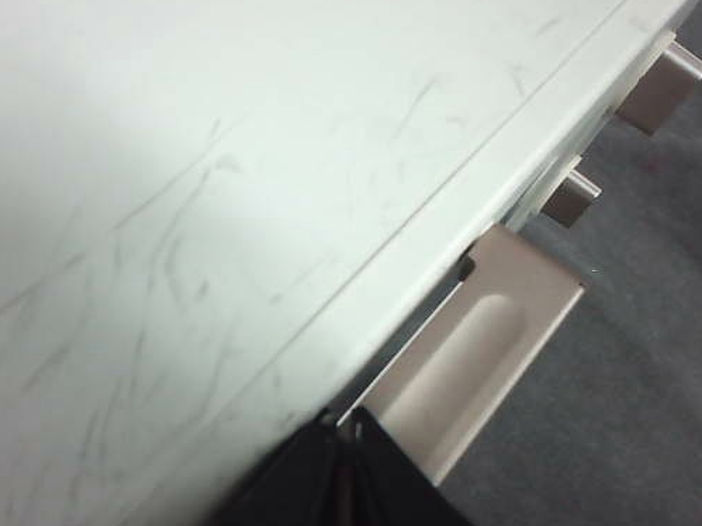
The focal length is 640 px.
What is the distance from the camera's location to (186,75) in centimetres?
13.7

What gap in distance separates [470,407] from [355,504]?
0.039 meters

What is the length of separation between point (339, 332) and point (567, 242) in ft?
0.979

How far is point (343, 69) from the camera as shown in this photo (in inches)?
5.72

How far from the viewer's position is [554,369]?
1.148ft

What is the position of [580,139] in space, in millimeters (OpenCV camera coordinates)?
(70, -37, 197)

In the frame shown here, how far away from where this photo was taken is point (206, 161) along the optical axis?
0.426ft

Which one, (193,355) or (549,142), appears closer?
(193,355)

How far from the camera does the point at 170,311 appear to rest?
11.7 cm

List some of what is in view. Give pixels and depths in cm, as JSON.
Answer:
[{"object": "handle", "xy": [481, 350], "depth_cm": 13.9}]

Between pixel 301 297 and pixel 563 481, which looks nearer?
pixel 301 297

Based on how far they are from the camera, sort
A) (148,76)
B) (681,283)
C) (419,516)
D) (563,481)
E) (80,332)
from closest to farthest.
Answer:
(419,516) → (80,332) → (148,76) → (563,481) → (681,283)

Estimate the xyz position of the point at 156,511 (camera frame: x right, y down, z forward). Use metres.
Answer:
(-0.032, 0.041, 0.105)

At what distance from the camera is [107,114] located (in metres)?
0.130

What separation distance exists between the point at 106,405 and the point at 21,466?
0.015 metres

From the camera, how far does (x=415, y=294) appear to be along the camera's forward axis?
5.05 inches

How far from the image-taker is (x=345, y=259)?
5.00 inches

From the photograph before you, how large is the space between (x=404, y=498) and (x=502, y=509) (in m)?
0.254
